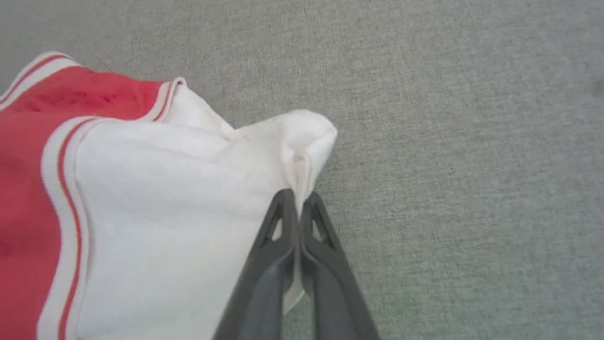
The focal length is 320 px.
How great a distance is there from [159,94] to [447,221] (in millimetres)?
139

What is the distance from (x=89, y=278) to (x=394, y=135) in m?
0.14

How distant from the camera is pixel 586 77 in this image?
0.449 ft

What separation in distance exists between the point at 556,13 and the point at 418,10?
6.1 cm

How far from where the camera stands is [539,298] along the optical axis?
11.3 centimetres

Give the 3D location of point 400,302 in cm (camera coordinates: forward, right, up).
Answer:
(11.8, 3.5, -4.8)

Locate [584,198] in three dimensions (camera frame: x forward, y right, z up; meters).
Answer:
(0.121, 0.103, -0.011)

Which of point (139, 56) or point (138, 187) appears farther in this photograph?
point (139, 56)

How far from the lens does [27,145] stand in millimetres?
124

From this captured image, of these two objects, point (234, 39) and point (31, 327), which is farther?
point (234, 39)

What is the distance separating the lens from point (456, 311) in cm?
11.5

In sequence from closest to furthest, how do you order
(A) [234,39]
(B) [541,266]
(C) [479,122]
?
1. (B) [541,266]
2. (C) [479,122]
3. (A) [234,39]

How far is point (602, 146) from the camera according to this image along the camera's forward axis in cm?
12.6

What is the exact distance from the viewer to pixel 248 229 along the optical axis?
0.12 meters

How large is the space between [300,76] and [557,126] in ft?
0.36

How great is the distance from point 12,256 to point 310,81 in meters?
0.15

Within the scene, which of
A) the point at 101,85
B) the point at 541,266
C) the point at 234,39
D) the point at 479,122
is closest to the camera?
the point at 541,266

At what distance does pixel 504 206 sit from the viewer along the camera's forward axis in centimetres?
12.4

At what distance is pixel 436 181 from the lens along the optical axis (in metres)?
0.13

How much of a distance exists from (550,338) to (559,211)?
0.04 metres

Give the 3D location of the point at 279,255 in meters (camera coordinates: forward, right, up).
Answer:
(0.073, -0.005, -0.019)

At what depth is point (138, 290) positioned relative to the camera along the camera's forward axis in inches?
4.63
